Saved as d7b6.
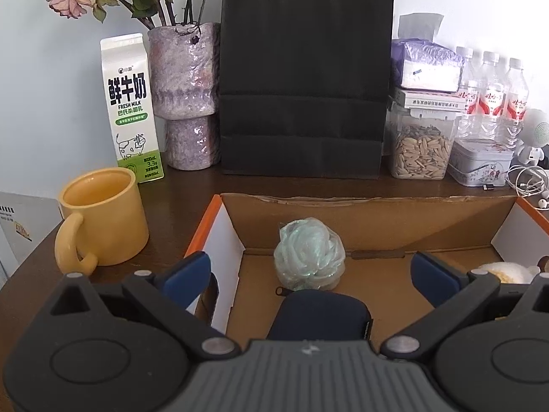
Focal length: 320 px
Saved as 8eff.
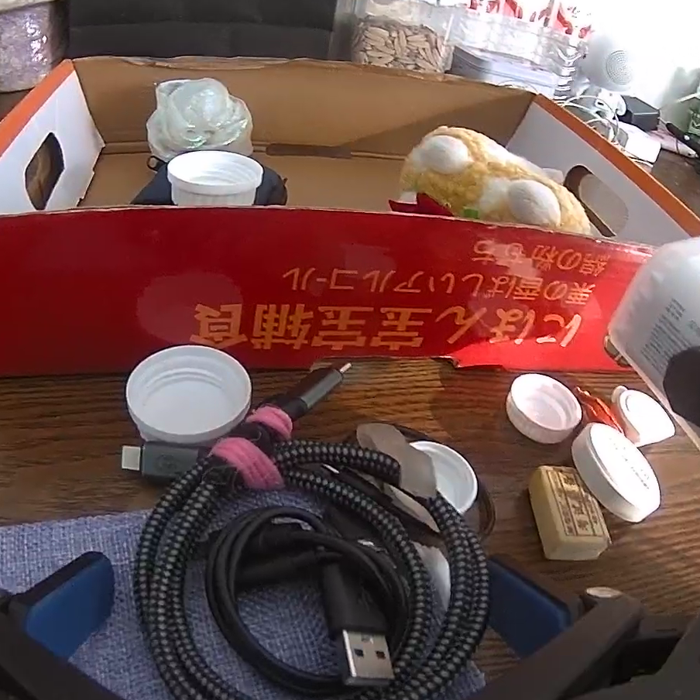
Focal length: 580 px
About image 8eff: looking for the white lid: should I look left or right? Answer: Left.
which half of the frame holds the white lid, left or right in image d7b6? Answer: Right.
